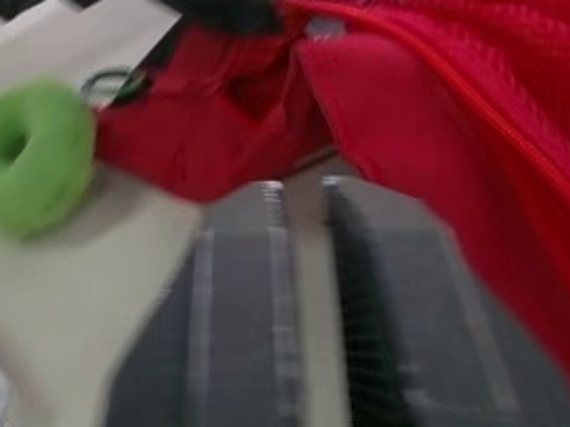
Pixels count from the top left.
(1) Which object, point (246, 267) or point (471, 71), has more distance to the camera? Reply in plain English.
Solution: Of point (246, 267) and point (471, 71), the one with the larger depth is point (471, 71).
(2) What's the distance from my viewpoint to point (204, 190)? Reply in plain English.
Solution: Judging by eye, point (204, 190) is 28.6 centimeters from the camera.
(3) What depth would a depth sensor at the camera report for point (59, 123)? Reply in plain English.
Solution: The estimated depth of point (59, 123) from the camera is 27.5 centimeters.
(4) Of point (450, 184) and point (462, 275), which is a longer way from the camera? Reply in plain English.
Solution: From the camera's viewpoint, the farther of point (450, 184) and point (462, 275) is point (450, 184).
